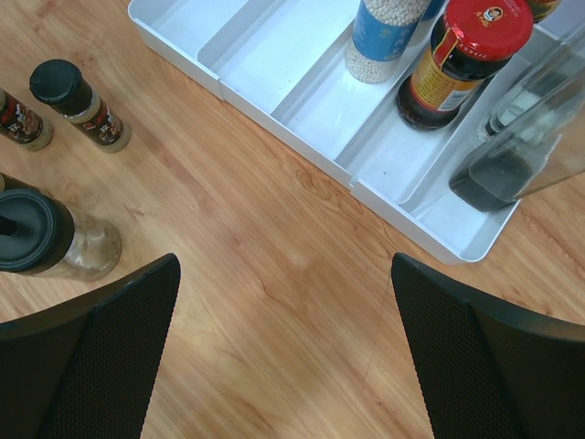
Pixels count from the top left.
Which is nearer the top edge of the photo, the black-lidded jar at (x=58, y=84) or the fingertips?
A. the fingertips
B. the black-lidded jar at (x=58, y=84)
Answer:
B
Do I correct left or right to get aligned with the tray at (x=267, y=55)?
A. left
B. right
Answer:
A
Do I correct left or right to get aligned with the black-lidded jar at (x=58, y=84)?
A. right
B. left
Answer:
B
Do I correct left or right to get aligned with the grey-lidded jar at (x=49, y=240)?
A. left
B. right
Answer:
A
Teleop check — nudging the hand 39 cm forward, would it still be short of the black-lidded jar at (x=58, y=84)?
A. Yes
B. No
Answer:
B
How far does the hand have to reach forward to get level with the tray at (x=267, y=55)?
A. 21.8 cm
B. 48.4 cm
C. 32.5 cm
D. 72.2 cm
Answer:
C
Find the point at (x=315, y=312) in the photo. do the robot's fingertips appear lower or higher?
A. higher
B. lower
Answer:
A
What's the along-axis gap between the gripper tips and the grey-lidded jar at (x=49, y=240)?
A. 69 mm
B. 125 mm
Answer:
A
